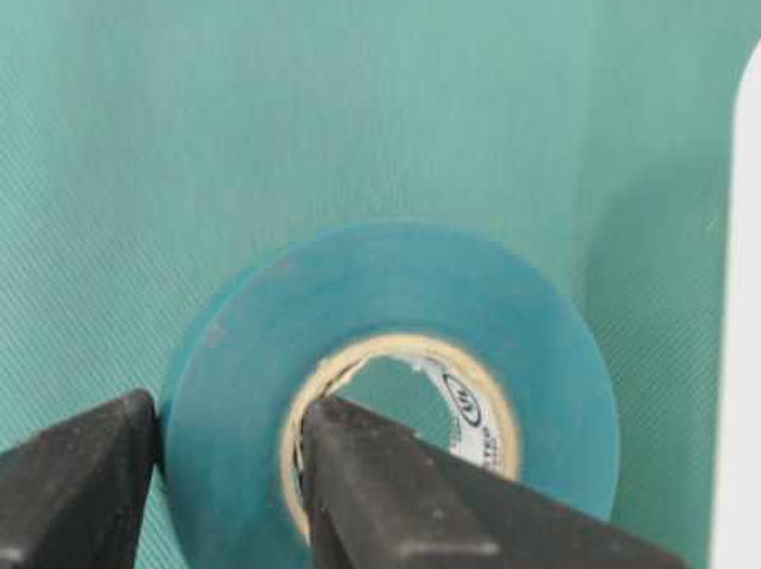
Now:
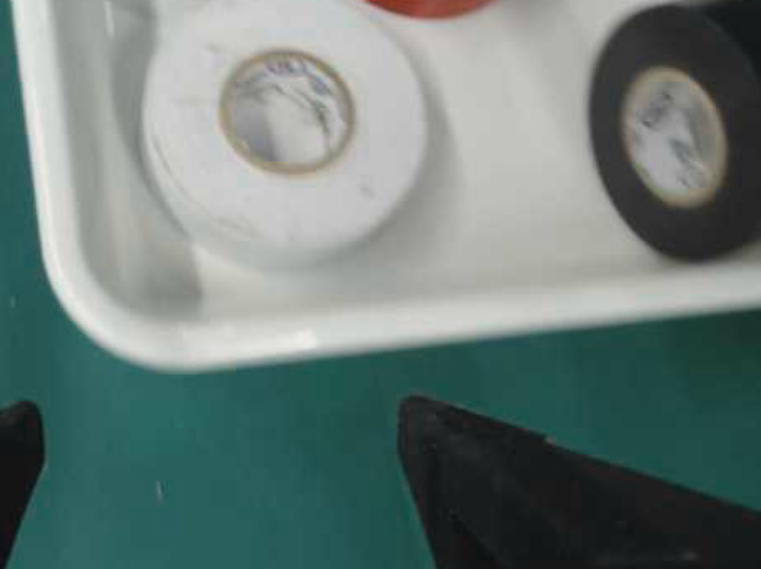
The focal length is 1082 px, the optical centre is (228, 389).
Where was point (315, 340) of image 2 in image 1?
out of view
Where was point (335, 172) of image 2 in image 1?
out of view
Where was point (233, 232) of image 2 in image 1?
out of view
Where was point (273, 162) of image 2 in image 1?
out of view
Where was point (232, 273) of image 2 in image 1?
out of view
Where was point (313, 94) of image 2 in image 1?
out of view
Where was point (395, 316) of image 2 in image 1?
out of view
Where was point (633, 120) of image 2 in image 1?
out of view
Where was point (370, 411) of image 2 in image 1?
out of view
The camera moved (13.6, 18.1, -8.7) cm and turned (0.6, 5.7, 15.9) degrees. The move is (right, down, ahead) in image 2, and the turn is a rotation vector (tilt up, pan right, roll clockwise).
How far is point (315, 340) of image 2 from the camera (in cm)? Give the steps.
In image 1: out of view, so can't triangulate
Depth: about 25.4 cm
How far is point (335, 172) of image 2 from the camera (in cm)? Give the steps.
In image 1: out of view, so can't triangulate
Depth: about 28.5 cm
